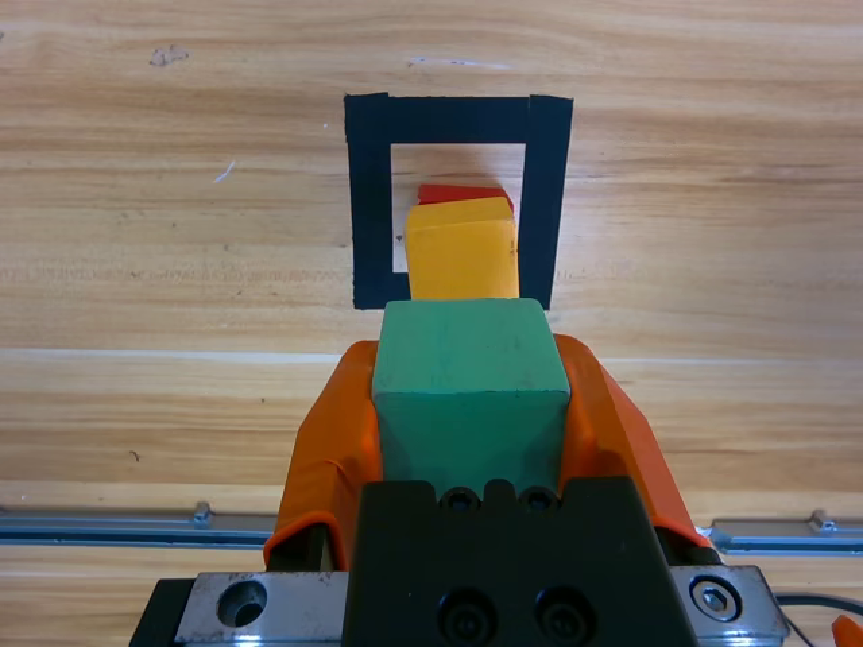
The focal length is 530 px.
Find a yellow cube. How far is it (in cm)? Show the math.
Pixel: (460, 243)
Opposite edges: (406, 252), (516, 246)
Size in pixels = sqrt((516 - 406)**2 + (252 - 246)**2) = 110 px
Physical size ~ 3.8 cm
Depth = focal length * physical size / size in pixels = 530 * 3.8 / 110 = 18.3 cm
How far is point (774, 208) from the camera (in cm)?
25.5
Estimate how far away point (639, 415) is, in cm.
10.5
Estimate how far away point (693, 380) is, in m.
0.295
